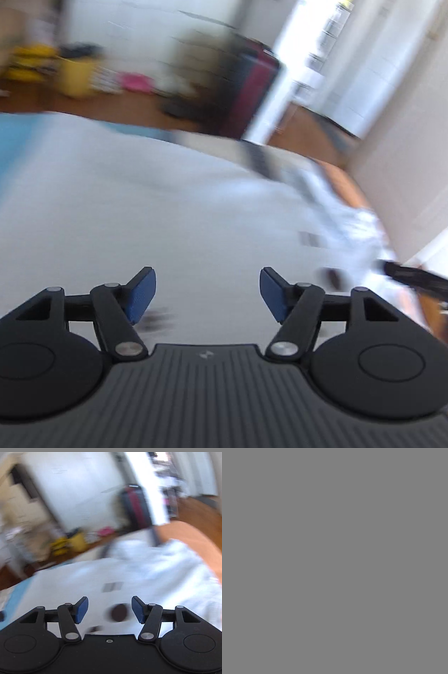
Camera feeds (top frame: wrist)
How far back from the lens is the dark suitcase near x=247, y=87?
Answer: 94.9 cm
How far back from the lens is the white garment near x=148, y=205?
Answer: 31.1 cm
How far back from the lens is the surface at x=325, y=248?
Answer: 37.9 cm
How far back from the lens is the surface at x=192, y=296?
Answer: 26.1 cm
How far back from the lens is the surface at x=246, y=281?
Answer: 29.6 cm
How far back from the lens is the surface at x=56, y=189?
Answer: 26.6 cm
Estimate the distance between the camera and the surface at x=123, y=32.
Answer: 118.5 cm
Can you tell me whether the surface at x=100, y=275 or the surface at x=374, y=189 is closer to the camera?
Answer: the surface at x=100, y=275
